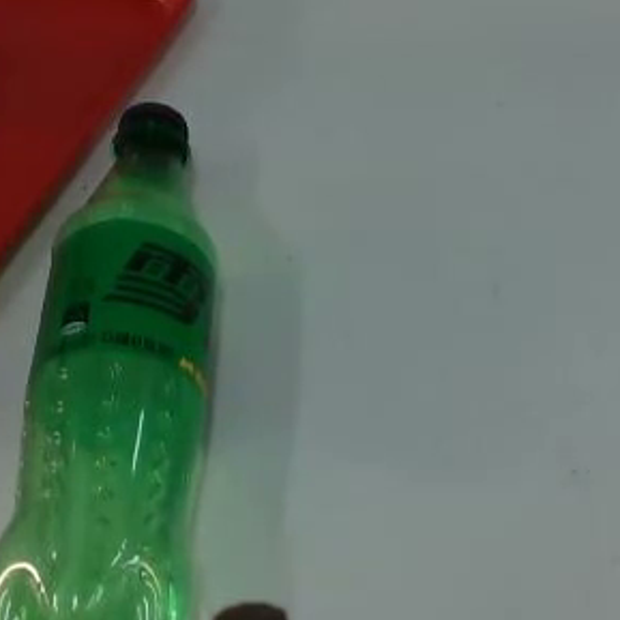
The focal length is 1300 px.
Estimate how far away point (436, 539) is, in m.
0.446
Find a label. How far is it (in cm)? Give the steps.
Pixel: (131, 286)
Opposite edges: (47, 287), (210, 312)
Size in pixels = √((210 - 47)² + (312 - 287)²) = 165 px
Real size ≈ 5.8 cm
Distance from the camera = focal length · real size / size in pixels = 1300 · 5.8 / 165 = 45.7 cm
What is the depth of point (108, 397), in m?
0.423
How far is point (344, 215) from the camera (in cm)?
54.8
